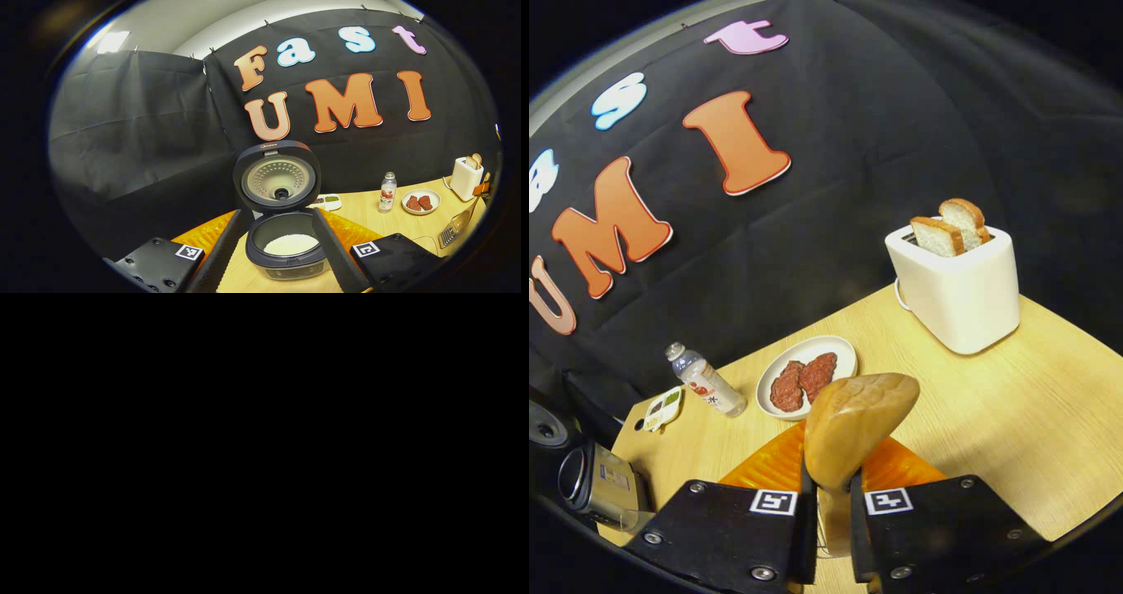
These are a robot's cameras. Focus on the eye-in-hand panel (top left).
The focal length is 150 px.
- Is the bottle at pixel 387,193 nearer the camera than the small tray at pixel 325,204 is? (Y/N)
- Y
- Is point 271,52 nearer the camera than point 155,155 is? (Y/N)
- N
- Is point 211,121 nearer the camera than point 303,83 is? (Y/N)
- N
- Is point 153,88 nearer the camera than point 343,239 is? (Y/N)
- N
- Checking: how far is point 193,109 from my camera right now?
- around 96.4 cm
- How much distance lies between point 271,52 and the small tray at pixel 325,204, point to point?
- around 105.0 cm
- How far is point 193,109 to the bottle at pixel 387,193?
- around 120.1 cm
